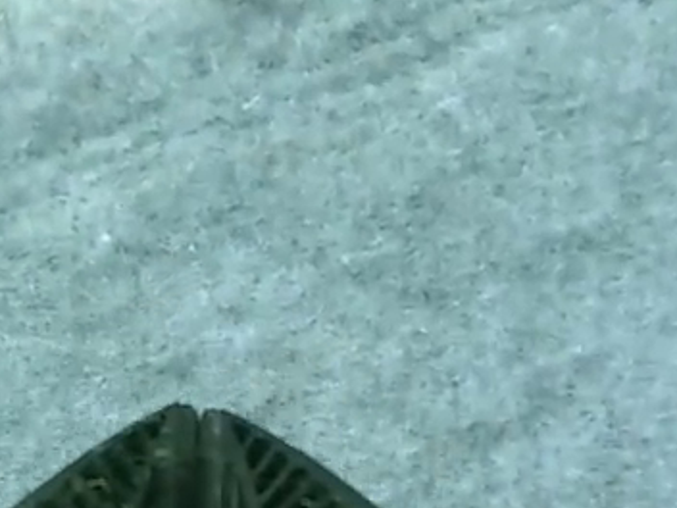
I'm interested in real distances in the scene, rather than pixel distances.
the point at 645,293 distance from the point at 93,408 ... 10.7 centimetres
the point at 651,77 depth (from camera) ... 16.1 centimetres
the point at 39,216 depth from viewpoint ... 16.4 centimetres
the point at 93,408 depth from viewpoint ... 16.8 centimetres
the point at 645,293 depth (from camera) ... 16.4 centimetres
